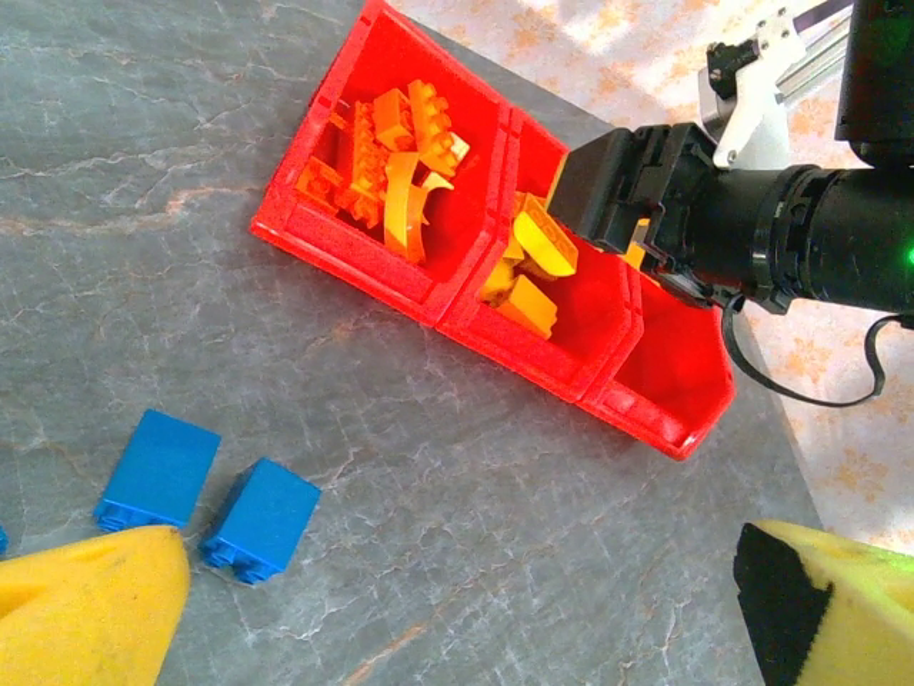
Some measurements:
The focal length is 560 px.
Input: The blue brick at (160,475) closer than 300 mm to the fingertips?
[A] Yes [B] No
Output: [A]
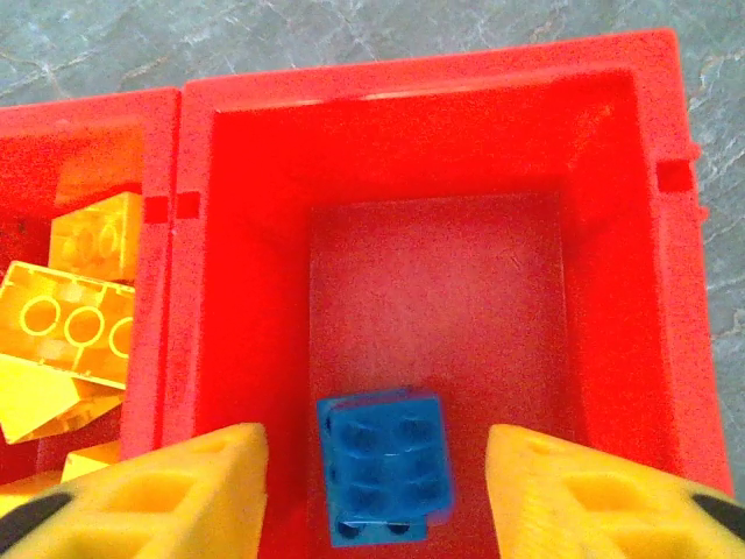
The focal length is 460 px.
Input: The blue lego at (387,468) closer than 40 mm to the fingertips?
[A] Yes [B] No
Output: [B]
